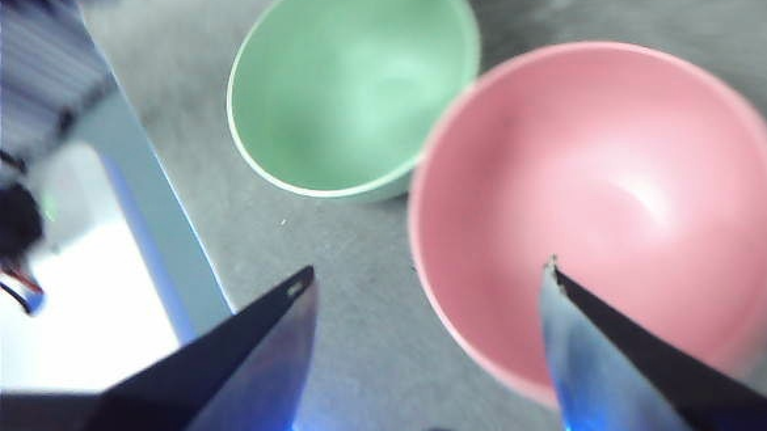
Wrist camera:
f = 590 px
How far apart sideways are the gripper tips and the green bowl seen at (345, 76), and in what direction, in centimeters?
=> left 5.7 centimeters
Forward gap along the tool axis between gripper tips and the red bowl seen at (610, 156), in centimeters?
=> 18.0 centimeters
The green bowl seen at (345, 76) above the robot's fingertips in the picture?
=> yes
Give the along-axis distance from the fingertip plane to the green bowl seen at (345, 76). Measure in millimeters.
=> 285 millimeters
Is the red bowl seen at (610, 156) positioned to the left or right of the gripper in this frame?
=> right
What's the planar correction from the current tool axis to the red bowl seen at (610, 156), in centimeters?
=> right 9.6 centimeters / down 3.6 centimeters
